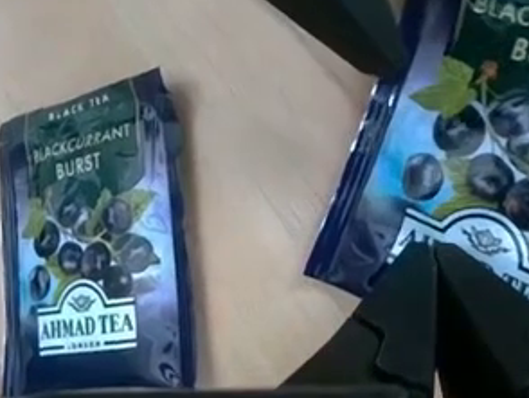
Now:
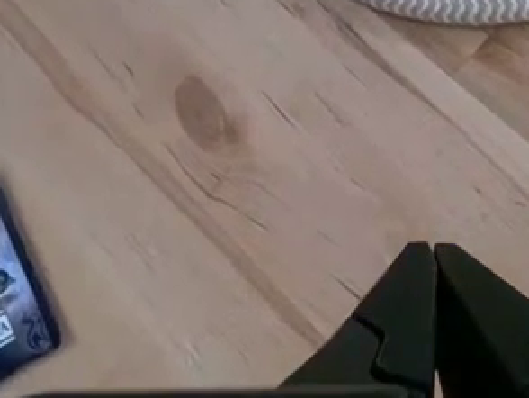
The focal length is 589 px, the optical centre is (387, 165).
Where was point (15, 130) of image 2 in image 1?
[156, 21]
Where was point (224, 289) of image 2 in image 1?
hidden
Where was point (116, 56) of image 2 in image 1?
out of view
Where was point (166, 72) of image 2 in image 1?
out of view
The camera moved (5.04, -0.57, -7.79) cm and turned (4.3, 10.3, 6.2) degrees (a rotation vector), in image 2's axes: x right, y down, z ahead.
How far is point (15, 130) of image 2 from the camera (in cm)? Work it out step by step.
Match in image 1: (156, 21)
Lens distortion: small
Without the rotation = (156, 21) rotated by (-4.3, -10.3, -6.2) degrees = (14, 89)
Shift in y = 89 - 130 = -41 px
Pixels from centre = 89 - 165 = -76 px
Depth = (focal length * move down - pixels from centre * move ahead) / shift = (589 * (-0.57) - (-76) * (-7.79)) / (-41) = (-335.73 - 592.04) / (-41) = -927.77 / (-41) = 22.6 cm
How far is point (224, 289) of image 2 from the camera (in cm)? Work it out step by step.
Match in image 1: hidden, so can't triangulate
Depth ~ 19.4 cm
